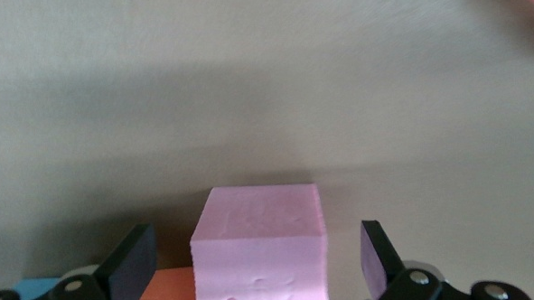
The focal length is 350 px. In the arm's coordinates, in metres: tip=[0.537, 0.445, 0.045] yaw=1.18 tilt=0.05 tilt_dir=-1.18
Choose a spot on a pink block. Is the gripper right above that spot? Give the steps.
Pink block: at (258, 248)
Going straight down, the gripper lands at: (258, 228)
Gap right in the image ≈ 0.002 m
Gap up in the image ≈ 0.001 m
Image right, in the arm's axes = (cos(yaw), sin(yaw)) = (cos(1.18), sin(1.18)) = (0.381, 0.925)
Image up, in the arm's axes = (-sin(yaw), cos(yaw)) = (-0.925, 0.381)
Move = gap right * image right + gap up * image up = 0.002 * (0.381, 0.925) + 0.001 * (-0.925, 0.381) = (0.000, 0.002) m
Goal = tip + move = (0.537, 0.445) + (0.000, 0.002) = (0.537, 0.447) m
Distance to move = sqrt(0.000^2 + 0.002^2) = 0.002 m
Lined up (within 0.02 m)? 0.002 < 0.02, so yes
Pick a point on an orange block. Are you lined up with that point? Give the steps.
Orange block: at (163, 294)
Going straight down, the gripper lands at: (258, 228)
Gap right in the image ≈ -0.056 m
Gap up in the image ≈ -0.050 m
Image right, in the arm's axes = (cos(yaw), sin(yaw)) = (cos(1.18), sin(1.18)) = (0.381, 0.925)
Image up, in the arm's axes = (-sin(yaw), cos(yaw)) = (-0.925, 0.381)
Move = gap right * image right + gap up * image up = -0.056 * (0.381, 0.925) + (-0.050) * (-0.925, 0.381) = (0.025, -0.071) m
Goal = tip + move = (0.537, 0.445) + (0.025, -0.071) = (0.562, 0.374) m
Distance to move = sqrt(0.025^2 + (-0.071)^2) = 0.075 m
Lined up (within 0.02 m)? 0.075 >= 0.02, so no
